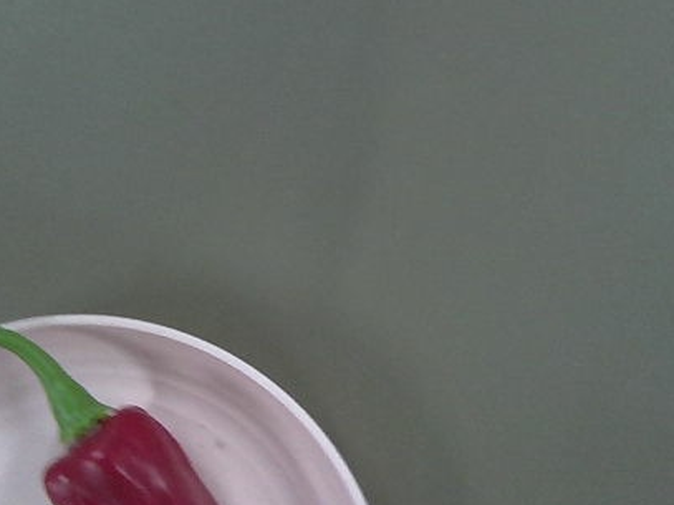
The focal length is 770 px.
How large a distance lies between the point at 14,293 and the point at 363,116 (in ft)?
0.45

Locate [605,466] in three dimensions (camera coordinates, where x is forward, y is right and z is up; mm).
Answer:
(252, 87, -69)

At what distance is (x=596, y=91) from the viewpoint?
0.27m

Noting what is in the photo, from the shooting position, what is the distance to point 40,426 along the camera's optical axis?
0.25 m

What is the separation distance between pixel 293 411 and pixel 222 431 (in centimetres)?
3.5

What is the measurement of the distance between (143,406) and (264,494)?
0.161 feet

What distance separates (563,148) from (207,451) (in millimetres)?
156

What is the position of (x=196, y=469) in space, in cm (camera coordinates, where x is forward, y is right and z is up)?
(24.8, -4.6, -7.1)

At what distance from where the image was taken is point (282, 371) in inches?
10.19

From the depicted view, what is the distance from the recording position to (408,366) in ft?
0.85

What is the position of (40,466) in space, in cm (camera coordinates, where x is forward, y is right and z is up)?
(25.2, -10.1, -7.3)

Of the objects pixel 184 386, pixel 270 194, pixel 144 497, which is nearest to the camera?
pixel 144 497

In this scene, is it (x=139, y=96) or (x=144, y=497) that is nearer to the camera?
(x=144, y=497)

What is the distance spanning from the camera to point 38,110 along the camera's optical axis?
0.27m

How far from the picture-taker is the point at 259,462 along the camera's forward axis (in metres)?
0.25

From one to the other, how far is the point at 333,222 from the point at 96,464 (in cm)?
11.0

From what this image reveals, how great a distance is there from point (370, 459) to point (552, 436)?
6.0 centimetres

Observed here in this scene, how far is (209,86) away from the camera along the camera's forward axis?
272 millimetres

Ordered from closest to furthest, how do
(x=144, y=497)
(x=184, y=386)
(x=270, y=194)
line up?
(x=144, y=497) → (x=184, y=386) → (x=270, y=194)

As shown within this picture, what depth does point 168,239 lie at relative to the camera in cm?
26.6

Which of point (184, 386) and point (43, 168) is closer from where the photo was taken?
point (184, 386)

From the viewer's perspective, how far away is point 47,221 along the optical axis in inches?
10.54

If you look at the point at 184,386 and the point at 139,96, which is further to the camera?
the point at 139,96
